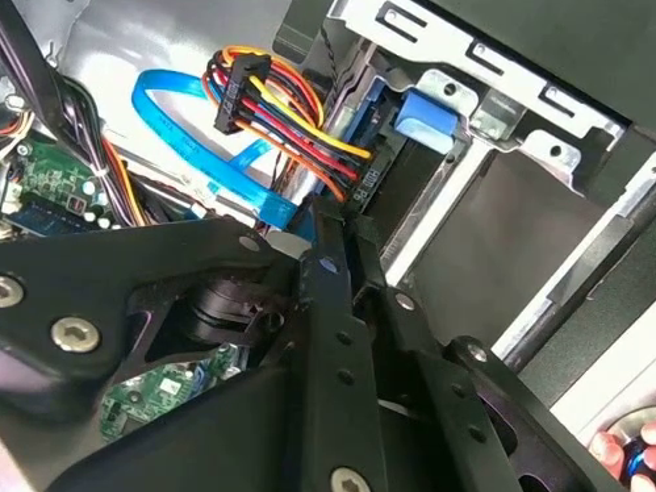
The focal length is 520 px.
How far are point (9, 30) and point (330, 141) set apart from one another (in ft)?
0.379

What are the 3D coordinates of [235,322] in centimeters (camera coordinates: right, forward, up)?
(-2.0, 11.0, -1.6)

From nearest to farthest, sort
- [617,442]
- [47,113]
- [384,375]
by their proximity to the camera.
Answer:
[384,375]
[47,113]
[617,442]

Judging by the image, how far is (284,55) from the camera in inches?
5.17

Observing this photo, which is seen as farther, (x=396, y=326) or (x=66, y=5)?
(x=66, y=5)

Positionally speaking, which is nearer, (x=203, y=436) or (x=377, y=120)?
(x=203, y=436)

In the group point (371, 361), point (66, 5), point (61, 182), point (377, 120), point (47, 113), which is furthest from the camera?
point (61, 182)

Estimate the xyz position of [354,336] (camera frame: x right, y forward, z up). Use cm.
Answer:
(0.5, 9.3, -1.6)

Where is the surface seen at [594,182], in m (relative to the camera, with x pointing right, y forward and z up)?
(0.073, 0.146, 0.017)

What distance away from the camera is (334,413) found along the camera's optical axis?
0.072 m

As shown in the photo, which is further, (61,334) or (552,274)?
(552,274)

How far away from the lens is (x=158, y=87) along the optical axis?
17.4 centimetres

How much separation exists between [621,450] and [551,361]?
28.2 cm

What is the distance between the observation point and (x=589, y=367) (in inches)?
6.48

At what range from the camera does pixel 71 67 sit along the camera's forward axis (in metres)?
0.294

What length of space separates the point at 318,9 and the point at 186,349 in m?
0.086

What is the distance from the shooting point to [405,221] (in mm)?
168

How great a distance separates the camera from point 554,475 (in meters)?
0.096

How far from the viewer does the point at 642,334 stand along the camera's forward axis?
37.0 cm

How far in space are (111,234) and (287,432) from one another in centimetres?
4.6

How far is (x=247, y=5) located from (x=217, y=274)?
0.741ft

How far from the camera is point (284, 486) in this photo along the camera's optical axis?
0.064m

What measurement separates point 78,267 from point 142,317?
17 mm
